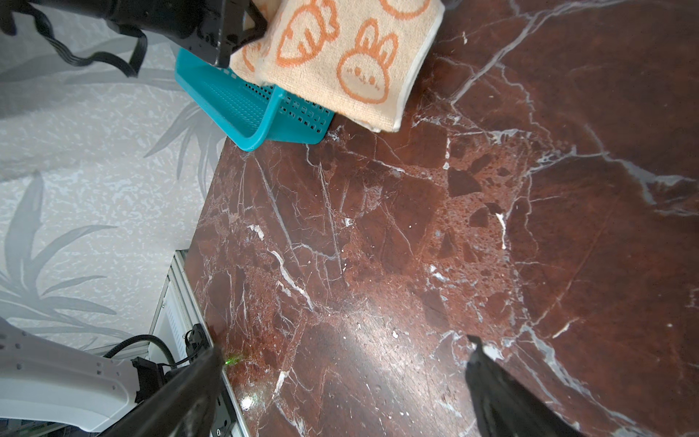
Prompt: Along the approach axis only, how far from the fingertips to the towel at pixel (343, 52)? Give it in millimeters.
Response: Only counting the approach direction, the towel at pixel (343, 52) is forward of the fingertip plane by 188 millimeters.

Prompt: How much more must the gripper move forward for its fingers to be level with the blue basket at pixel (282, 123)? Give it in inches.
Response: Counting only the direction the gripper points, the blue basket at pixel (282, 123) is ahead of the jaw tips by 8.7 inches.

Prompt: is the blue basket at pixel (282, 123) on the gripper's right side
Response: No

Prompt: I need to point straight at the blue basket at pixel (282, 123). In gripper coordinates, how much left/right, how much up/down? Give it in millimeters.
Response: Aligning the claw with the blue basket at pixel (282, 123) in the gripper's own frame takes 59 millimeters left and 55 millimeters up.

